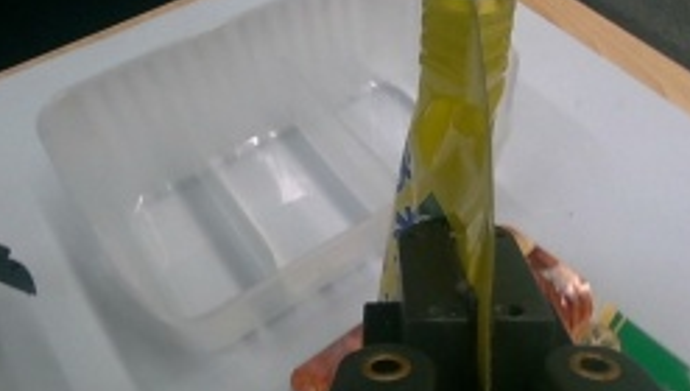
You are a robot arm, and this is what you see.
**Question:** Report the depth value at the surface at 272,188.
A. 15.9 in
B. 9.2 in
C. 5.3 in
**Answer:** A. 15.9 in

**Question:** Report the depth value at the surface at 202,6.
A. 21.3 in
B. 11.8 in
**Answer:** A. 21.3 in

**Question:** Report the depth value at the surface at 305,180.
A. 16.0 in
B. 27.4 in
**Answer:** A. 16.0 in

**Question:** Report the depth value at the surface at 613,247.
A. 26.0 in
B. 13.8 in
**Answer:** B. 13.8 in

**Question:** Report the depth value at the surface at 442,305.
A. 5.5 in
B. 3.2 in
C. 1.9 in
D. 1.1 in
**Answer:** B. 3.2 in

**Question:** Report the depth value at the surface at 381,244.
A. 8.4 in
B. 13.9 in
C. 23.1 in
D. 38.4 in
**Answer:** B. 13.9 in

